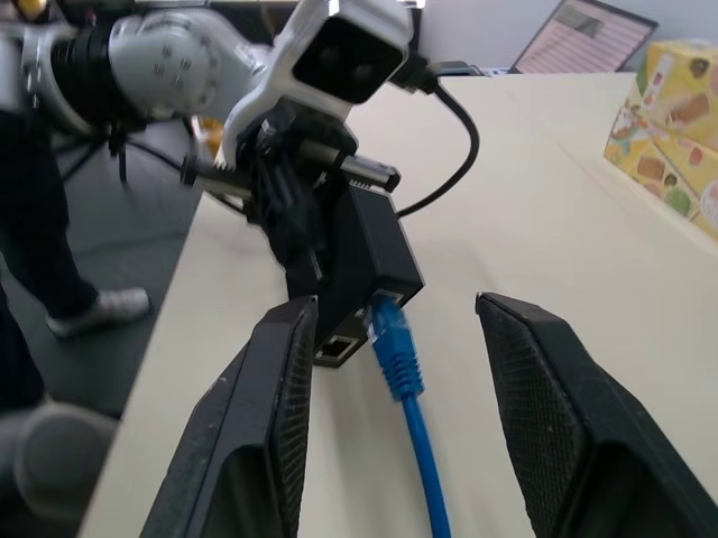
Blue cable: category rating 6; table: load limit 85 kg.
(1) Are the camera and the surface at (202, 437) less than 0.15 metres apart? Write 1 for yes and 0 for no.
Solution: 1
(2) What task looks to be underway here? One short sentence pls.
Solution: The robot seems to be plugging in or unplugging a blue network cable at a black box.
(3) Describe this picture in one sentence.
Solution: A wrist camera view shows two black gripper fingers open on either side of a blue cable, with another white and black robot arm at a black box over a pale table.
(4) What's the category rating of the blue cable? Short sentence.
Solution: The blue cable's category rating is 6.
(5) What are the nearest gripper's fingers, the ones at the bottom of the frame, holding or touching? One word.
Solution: Nothing
